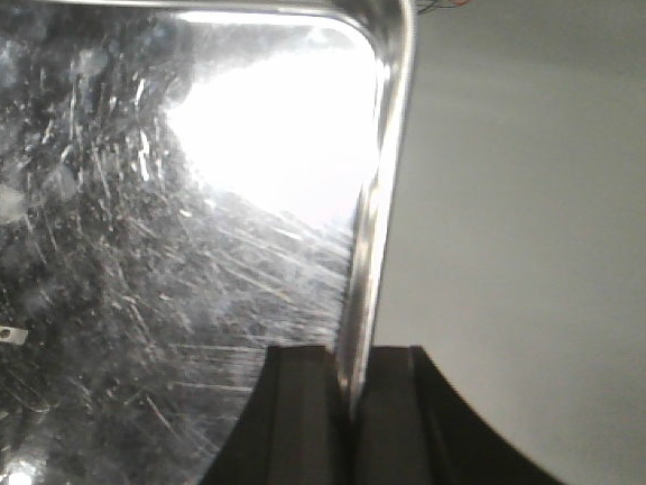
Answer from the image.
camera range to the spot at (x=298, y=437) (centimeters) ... 8.7
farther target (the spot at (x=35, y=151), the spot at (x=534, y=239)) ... spot at (x=534, y=239)
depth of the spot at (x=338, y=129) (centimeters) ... 17.4
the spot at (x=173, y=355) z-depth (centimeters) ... 17.4
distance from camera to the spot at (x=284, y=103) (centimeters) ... 17.7
